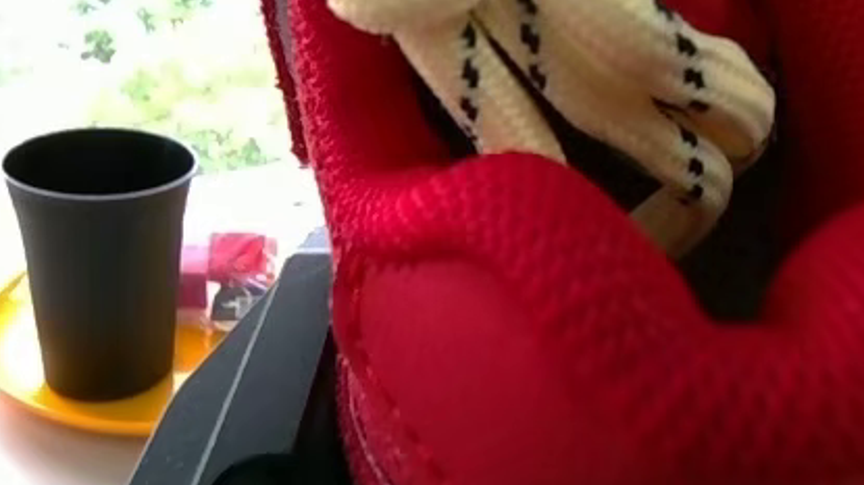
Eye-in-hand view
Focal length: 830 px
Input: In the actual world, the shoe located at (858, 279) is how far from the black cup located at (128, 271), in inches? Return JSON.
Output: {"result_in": 15.3}
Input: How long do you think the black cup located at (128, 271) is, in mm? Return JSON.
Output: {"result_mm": 136}
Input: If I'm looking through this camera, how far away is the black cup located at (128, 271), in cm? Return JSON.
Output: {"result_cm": 38.1}
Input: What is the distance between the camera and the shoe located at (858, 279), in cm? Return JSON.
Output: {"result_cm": 5.4}
